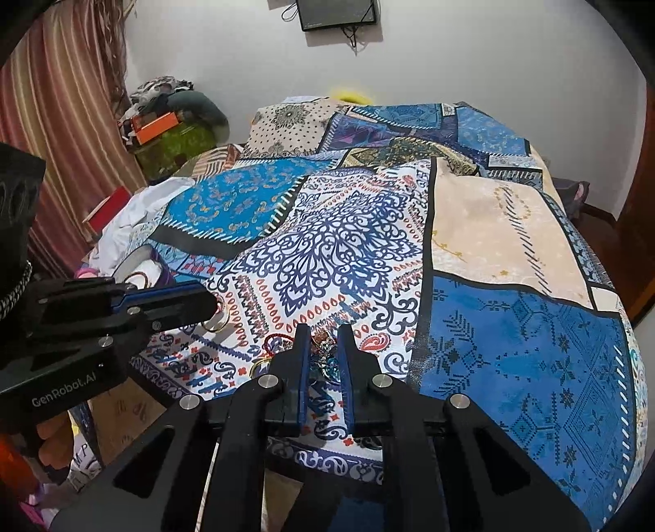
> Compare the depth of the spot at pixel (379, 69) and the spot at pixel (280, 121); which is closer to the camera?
the spot at pixel (280, 121)
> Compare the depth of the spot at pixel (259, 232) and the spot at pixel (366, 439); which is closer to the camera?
the spot at pixel (366, 439)
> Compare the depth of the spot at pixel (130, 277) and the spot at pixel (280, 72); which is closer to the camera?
the spot at pixel (130, 277)
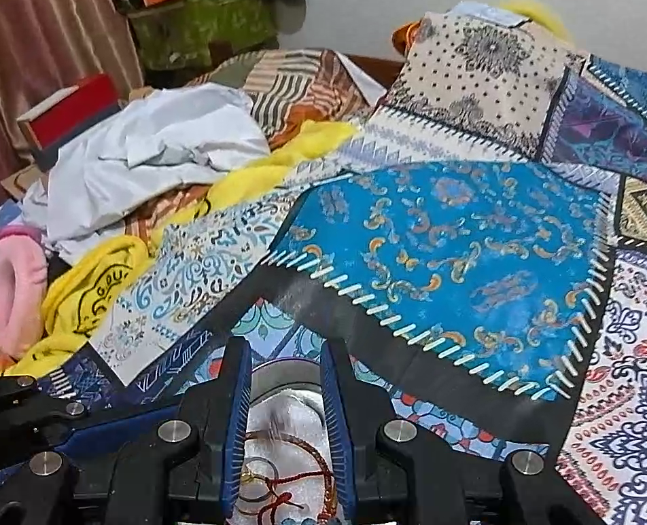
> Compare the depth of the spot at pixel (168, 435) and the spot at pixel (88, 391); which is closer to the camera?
the spot at pixel (168, 435)
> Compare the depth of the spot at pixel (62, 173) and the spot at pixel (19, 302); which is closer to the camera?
the spot at pixel (19, 302)
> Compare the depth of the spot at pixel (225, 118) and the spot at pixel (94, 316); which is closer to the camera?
the spot at pixel (94, 316)
